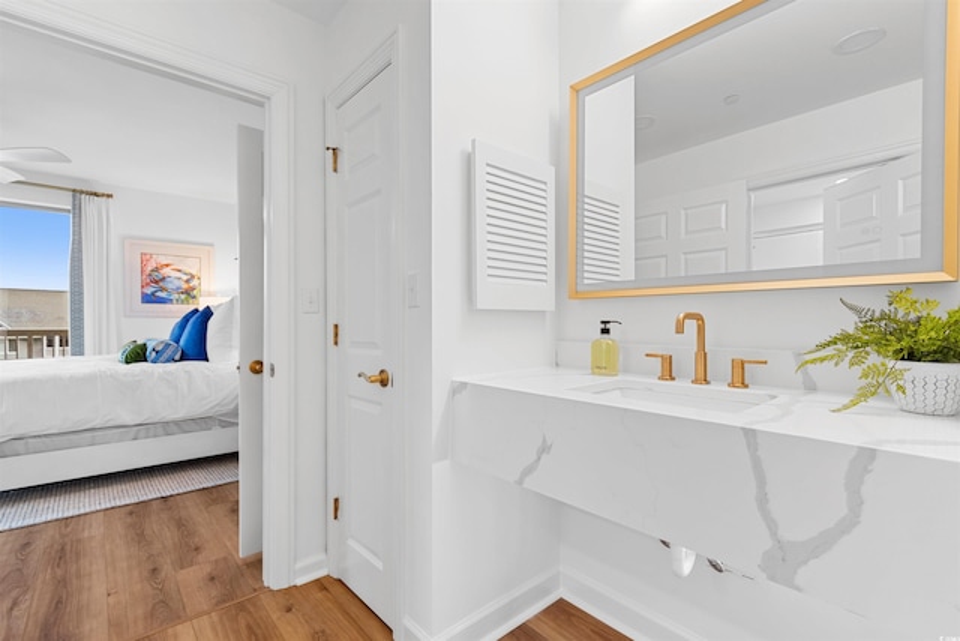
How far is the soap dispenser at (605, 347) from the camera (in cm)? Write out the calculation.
Edge pixels: (606, 319), (604, 376)
Physical size: about 18.8 cm
Size in pixels = sqrt((606 - 604)^2 + (376 - 319)^2) = 57 px
Focal length: about 470 px
Distance from the camera = focal length * physical size / size in pixels = 470 * 18.8 / 57 = 155.0 cm
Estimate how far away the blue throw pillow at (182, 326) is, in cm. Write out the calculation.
Edge pixels: (193, 308), (172, 341)
Physical size: about 33.6 cm
Size in pixels = sqrt((193 - 172)^2 + (341 - 308)^2) = 39 px
Distance from the camera = focal length * physical size / size in pixels = 470 * 33.6 / 39 = 404.9 cm
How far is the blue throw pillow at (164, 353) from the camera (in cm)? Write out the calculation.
Edge pixels: (147, 351), (182, 351)
Physical size: about 26.5 cm
Size in pixels = 182 - 147 = 35 px
Distance from the camera = focal length * physical size / size in pixels = 470 * 26.5 / 35 = 355.9 cm
